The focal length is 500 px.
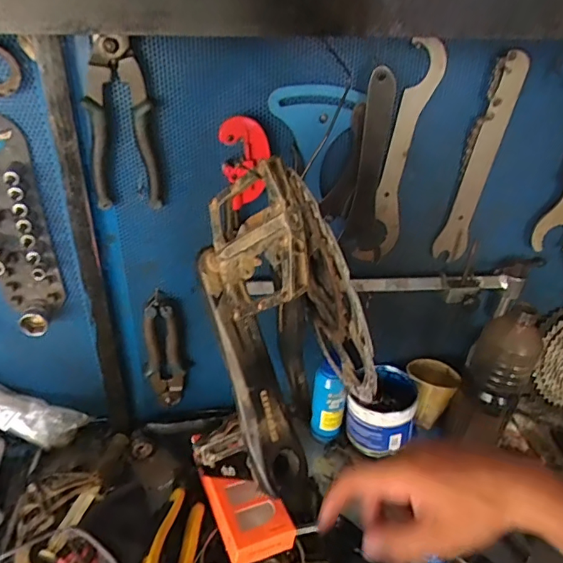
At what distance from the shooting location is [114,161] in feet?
1.79

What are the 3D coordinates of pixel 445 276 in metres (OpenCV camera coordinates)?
(0.227, -0.007, 0.691)

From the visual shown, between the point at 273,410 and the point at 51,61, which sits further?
the point at 51,61

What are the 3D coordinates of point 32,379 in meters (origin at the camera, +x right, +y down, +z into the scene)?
(-0.347, 0.137, 0.695)

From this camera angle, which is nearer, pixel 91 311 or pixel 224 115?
pixel 224 115

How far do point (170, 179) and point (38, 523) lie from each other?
44.3 cm

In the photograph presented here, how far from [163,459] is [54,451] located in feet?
0.51

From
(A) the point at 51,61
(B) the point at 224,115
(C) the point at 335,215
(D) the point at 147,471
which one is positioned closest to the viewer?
(A) the point at 51,61

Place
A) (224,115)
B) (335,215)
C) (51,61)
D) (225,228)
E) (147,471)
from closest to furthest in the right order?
(225,228) → (51,61) → (224,115) → (335,215) → (147,471)

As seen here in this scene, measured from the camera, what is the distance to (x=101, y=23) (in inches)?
11.75

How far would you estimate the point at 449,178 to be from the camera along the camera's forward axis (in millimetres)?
641

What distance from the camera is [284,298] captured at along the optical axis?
32.2cm

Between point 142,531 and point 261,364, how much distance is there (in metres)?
0.31

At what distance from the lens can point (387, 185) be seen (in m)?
0.62

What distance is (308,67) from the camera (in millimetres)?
527

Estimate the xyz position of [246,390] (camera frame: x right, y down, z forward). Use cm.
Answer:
(-2.8, 8.7, 39.7)

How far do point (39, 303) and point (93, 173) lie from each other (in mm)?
188

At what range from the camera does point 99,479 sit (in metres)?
0.65

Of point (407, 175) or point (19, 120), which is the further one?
point (407, 175)

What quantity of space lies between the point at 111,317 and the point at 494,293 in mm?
531

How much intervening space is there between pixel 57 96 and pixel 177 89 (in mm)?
117

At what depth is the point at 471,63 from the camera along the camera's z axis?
1.825 ft

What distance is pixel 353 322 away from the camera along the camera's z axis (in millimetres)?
328
